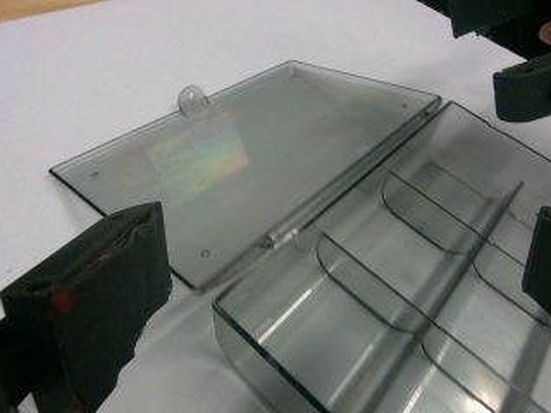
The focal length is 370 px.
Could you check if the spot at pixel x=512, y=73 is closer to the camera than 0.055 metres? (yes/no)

no

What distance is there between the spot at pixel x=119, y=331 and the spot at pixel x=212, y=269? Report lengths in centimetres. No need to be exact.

Around 10 centimetres.

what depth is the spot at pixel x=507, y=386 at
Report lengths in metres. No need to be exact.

Its depth is about 0.15 metres.

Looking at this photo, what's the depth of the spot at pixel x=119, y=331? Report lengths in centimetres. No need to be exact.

Roughly 7 centimetres.

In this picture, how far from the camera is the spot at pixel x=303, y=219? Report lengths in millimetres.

Close to 145 millimetres.

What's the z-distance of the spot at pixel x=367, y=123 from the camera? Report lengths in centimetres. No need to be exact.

Around 26 centimetres.

